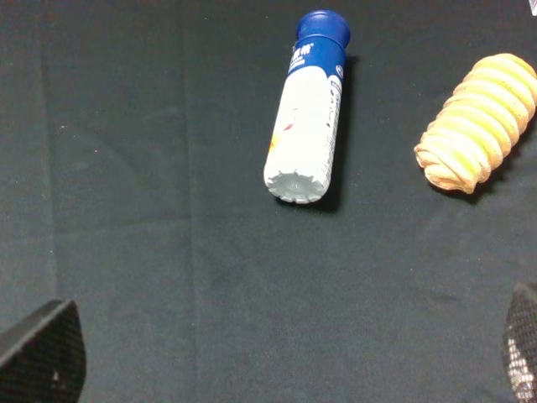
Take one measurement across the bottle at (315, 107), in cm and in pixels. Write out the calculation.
True size ≈ 4.9 cm
Opposite edges: (280, 99), (339, 113)
Size in pixels = √((339 − 280)² + (113 − 99)²) = 61 px
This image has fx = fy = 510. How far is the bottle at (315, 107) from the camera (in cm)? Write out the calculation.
Depth = focal length × true size / size in pixels = 510 × 4.9 / 61 = 41.0 cm
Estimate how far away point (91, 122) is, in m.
0.449
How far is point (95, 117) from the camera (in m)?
0.452
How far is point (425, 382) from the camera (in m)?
0.337
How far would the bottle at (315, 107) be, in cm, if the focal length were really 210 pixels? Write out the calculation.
Depth = focal length × true size / size in pixels = 210 × 4.9 / 61 = 16.9 cm
